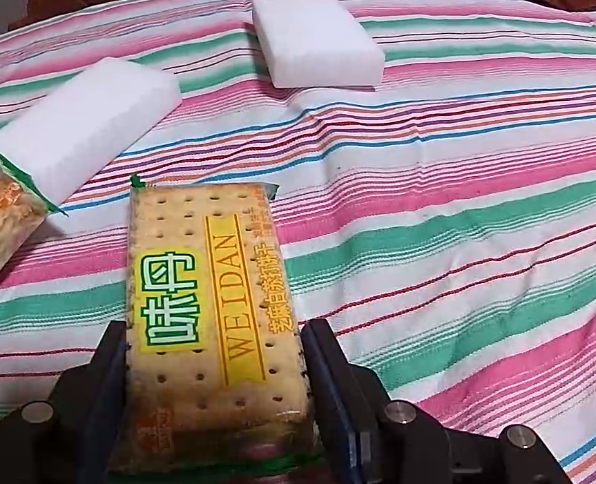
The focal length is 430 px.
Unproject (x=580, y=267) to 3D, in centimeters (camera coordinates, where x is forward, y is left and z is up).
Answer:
(14.2, -11.4, -1.2)

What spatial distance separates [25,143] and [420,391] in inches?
7.42

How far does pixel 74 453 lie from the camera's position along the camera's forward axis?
0.06 meters

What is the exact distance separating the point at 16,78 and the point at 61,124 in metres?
0.13

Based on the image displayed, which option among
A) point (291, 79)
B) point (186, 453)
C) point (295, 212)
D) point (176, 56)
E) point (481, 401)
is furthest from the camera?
point (176, 56)

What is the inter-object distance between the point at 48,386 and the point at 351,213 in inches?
4.82

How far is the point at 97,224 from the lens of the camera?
0.16 metres

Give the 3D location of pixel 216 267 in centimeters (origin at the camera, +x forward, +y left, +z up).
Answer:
(12.4, 2.4, -0.8)

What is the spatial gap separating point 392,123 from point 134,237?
132 mm

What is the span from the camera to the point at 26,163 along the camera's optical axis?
0.15 m

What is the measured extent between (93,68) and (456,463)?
23.6cm

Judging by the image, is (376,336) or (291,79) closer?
(376,336)

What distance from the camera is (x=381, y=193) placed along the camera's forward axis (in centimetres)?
16.7

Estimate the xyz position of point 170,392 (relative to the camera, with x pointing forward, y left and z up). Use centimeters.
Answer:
(9.7, 3.0, -3.8)

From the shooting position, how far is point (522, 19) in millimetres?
298

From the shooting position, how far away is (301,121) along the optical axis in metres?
0.20

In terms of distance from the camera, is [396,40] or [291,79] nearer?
[291,79]

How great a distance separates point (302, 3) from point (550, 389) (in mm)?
247

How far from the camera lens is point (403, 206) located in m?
0.16

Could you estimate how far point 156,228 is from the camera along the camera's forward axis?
5.13 inches

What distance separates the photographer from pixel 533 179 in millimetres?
174

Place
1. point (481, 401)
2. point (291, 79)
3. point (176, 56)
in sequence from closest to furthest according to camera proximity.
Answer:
point (481, 401) < point (291, 79) < point (176, 56)

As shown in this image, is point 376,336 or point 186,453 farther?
point 376,336
